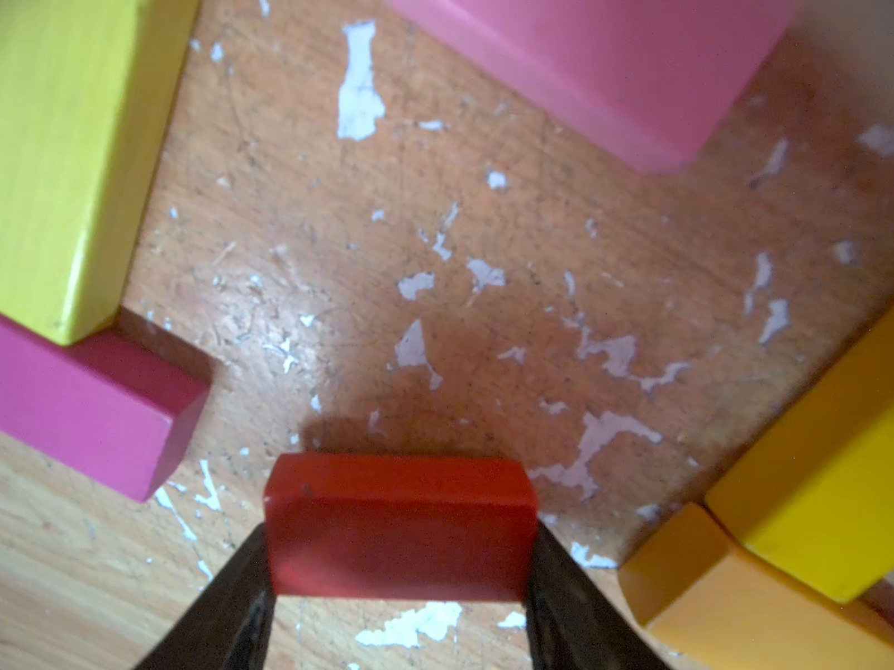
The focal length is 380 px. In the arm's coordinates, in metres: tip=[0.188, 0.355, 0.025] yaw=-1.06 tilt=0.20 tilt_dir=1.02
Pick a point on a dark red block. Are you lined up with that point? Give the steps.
Dark red block: pixel (399, 524)
Going straight down, the gripper lands at: (401, 541)
Offset right in the picture ≈ 0.000 m
Offset up in the picture ≈ 0.013 m
Picture right, in the arm's axes = (cos(yaw), sin(yaw)) = (cos(-1.06), sin(-1.06)) = (0.489, -0.872)
Picture up, in the arm's axes = (-sin(yaw), cos(yaw)) = (0.872, 0.489)
Move = offset right * picture right + offset up * picture up = 0.000 * (0.489, -0.872) + 0.013 * (0.872, 0.489) = (0.011, 0.006) m
New position = tip + move = (0.188, 0.355) + (0.011, 0.006) = (0.199, 0.361) m
Distance to move = sqrt(0.011^2 + 0.006^2) = 0.013 m
Lined up (within 0.02 m)? 0.013 < 0.02, so yes
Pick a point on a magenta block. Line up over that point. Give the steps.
Magenta block: pixel (47, 395)
Going straight down, the gripper lands at: (401, 541)
Offset right in the picture ≈ -0.082 m
Offset up in the picture ≈ 0.037 m
Picture right, in the arm's axes = (cos(yaw), sin(yaw)) = (cos(-1.06), sin(-1.06)) = (0.489, -0.872)
Picture up, in the arm's axes = (-sin(yaw), cos(yaw)) = (0.872, 0.489)
Move = offset right * picture right + offset up * picture up = -0.082 * (0.489, -0.872) + 0.037 * (0.872, 0.489) = (-0.008, 0.090) m
New position = tip + move = (0.188, 0.355) + (-0.008, 0.090) = (0.180, 0.445) m
Distance to move = sqrt((-0.008)^2 + 0.090^2) = 0.090 m
Lined up already (within 0.02 m)? 0.090 >= 0.02, so no
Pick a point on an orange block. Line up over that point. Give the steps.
Orange block: pixel (734, 604)
Going straight down, the gripper lands at: (401, 541)
Offset right in the picture ≈ 0.077 m
Offset up in the picture ≈ -0.005 m
Picture right, in the arm's axes = (cos(yaw), sin(yaw)) = (cos(-1.06), sin(-1.06)) = (0.489, -0.872)
Picture up, in the arm's axes = (-sin(yaw), cos(yaw)) = (0.872, 0.489)
Move = offset right * picture right + offset up * picture up = 0.077 * (0.489, -0.872) + (-0.005) * (0.872, 0.489) = (0.033, -0.070) m
New position = tip + move = (0.188, 0.355) + (0.033, -0.070) = (0.221, 0.285) m
Distance to move = sqrt(0.033^2 + (-0.070)^2) = 0.077 m
Lined up already (within 0.02 m)? 0.077 >= 0.02, so no
